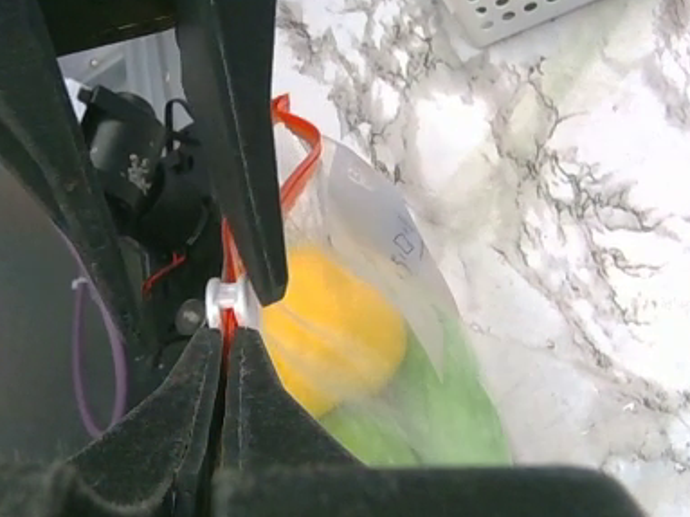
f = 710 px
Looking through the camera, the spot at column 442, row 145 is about 50.2 cm away.
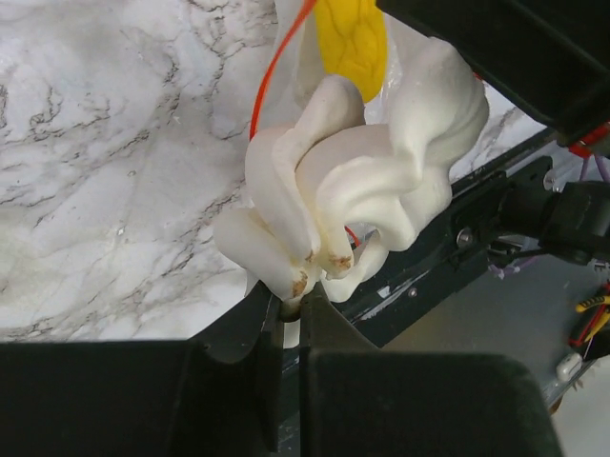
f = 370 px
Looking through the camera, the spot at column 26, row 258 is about 25.1 cm away.
